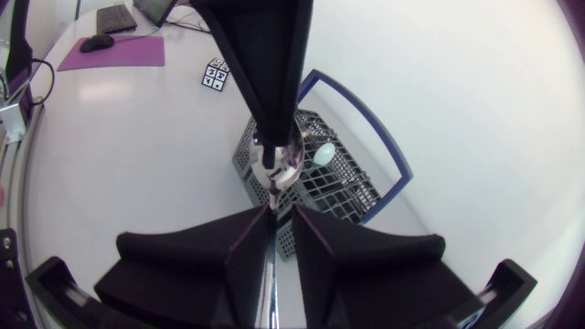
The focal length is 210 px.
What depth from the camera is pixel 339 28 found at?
0.688 meters

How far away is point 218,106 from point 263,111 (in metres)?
0.426

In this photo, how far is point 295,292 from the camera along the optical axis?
25.7 cm

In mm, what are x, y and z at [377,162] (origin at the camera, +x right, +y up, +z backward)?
(322, -28, -671)

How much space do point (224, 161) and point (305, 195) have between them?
19.0 cm

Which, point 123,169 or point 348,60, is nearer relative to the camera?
point 123,169

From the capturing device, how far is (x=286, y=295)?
0.815 ft

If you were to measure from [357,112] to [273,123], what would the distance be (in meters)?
0.693

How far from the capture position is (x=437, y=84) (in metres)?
0.482

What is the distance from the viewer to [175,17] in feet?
2.560

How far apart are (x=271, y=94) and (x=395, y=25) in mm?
729

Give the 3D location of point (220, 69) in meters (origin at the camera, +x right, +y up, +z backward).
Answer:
(-0.156, 0.208, -0.468)

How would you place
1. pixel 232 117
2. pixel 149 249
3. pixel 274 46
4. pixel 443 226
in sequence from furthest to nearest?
pixel 443 226 → pixel 232 117 → pixel 274 46 → pixel 149 249

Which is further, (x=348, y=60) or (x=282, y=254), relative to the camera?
(x=348, y=60)

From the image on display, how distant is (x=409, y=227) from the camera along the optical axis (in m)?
0.508

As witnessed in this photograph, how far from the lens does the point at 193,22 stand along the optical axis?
817 mm

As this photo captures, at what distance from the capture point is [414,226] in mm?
523

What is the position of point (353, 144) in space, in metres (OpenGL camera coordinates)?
(0.229, 0.031, -0.663)

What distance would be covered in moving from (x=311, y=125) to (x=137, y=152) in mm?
303

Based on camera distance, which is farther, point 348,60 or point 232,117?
point 348,60

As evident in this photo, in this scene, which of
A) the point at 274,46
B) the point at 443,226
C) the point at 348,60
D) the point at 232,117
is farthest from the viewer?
the point at 348,60

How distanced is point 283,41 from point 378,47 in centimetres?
70.8

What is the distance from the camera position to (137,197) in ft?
0.785
